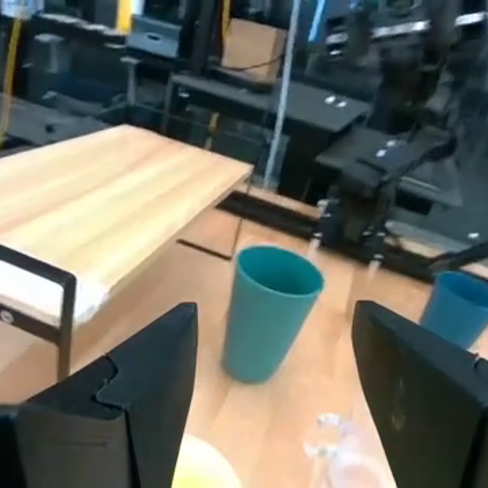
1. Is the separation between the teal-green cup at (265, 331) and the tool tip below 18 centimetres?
no
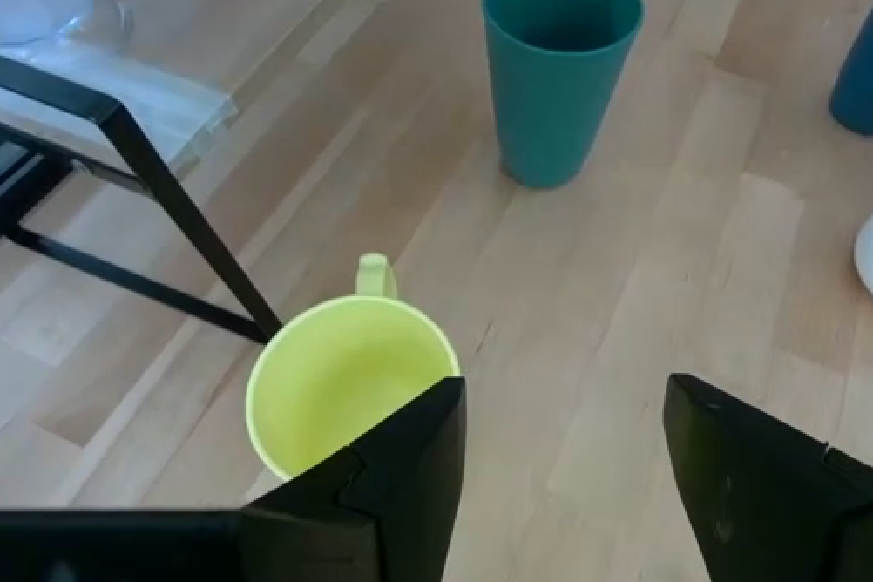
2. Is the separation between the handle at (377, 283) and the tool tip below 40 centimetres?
yes
